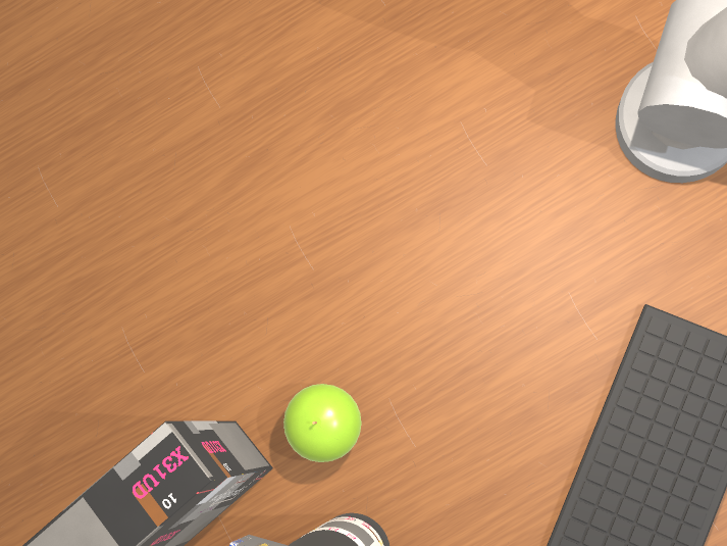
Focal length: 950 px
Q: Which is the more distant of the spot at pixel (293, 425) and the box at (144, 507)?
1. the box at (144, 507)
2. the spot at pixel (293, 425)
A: 2
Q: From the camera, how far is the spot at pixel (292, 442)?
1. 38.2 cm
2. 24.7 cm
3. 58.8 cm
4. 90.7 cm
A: 4
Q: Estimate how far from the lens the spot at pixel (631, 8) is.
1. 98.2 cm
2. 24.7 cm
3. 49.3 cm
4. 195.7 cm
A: 1
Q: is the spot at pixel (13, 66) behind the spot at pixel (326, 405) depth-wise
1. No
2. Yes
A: 2
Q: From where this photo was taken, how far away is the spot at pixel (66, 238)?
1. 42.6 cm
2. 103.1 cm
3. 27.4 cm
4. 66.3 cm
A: 2
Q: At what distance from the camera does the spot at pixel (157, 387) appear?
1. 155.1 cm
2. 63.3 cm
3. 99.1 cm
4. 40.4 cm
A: 3
